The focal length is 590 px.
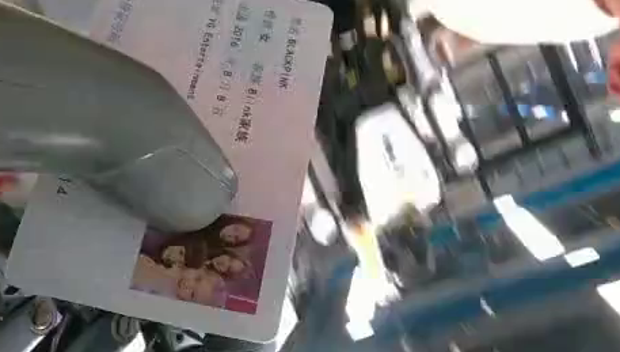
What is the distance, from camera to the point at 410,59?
7.350 ft

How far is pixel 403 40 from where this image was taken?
7.366 ft

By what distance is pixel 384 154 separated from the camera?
2.021 metres

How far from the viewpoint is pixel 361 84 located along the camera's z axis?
2148 millimetres

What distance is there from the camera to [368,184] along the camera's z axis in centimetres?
200.0
